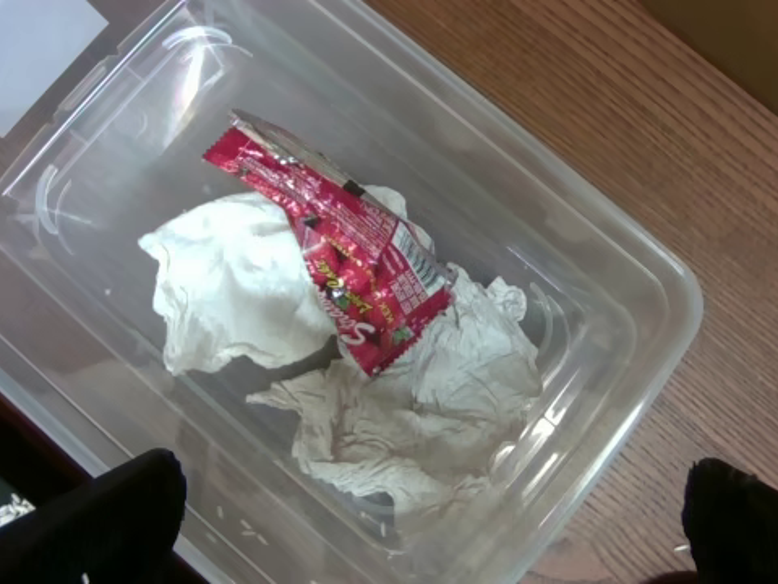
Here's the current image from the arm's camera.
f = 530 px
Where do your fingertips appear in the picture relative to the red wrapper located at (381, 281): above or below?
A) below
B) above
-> A
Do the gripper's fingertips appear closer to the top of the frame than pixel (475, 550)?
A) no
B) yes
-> B
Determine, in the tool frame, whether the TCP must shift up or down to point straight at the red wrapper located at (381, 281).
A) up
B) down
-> B
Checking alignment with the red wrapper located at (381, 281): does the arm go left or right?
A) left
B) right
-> A
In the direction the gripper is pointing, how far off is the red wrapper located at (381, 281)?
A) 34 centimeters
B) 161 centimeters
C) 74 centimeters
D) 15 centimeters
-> D
